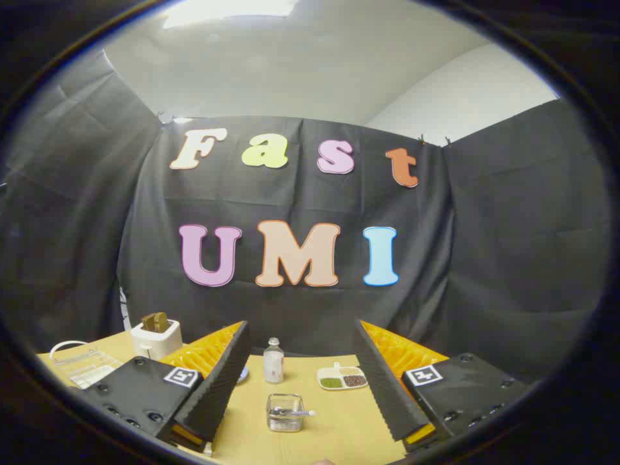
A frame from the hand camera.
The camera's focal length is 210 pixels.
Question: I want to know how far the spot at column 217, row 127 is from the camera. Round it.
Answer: That's 111 centimetres.

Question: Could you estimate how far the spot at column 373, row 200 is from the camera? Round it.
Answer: It's 104 centimetres away.

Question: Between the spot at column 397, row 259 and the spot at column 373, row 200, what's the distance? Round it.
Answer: That's roughly 36 centimetres.

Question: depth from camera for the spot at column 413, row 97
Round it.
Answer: It's roughly 146 centimetres from the lens.

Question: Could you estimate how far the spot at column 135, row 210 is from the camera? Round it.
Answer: 87 centimetres, roughly.

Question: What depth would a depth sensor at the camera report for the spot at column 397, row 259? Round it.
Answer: Maybe 94 centimetres.

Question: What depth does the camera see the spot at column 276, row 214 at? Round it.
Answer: Around 97 centimetres.

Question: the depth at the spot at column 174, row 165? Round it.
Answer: Around 99 centimetres.

